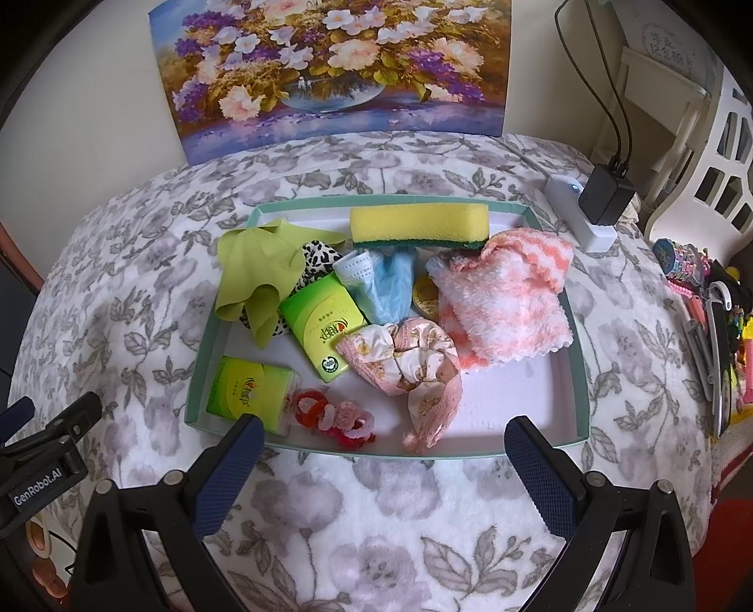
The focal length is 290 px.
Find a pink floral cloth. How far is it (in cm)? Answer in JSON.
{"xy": [412, 358], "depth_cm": 17.5}
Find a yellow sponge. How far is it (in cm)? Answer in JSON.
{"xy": [456, 226], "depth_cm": 16.8}
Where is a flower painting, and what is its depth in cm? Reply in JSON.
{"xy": [362, 84], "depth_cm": 32.8}
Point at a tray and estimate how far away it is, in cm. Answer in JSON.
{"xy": [547, 390], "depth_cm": 19.8}
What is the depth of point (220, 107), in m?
0.331
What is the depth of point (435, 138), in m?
0.380
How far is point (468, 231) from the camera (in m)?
0.166
